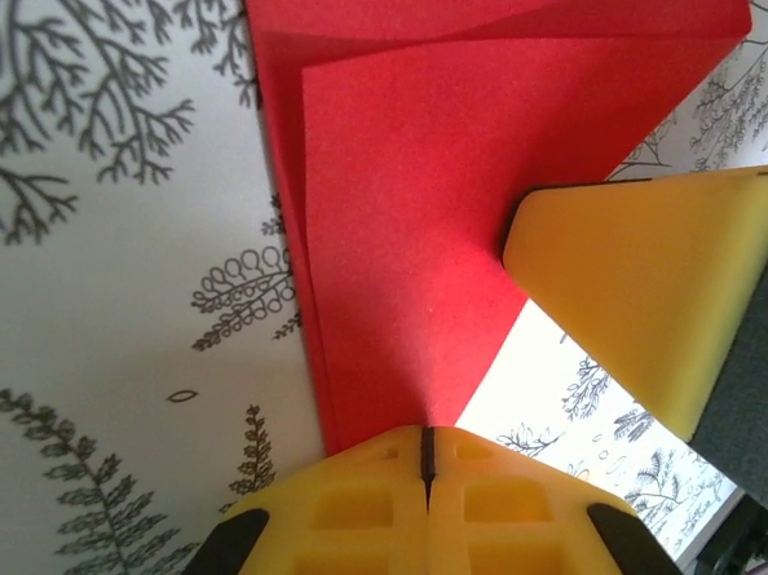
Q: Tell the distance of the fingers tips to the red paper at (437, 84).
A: Something like 2.5in.
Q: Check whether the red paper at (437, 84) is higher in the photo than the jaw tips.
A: Yes.
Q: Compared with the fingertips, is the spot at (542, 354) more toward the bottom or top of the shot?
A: The spot at (542, 354) is closer to the top edge than the fingertips.
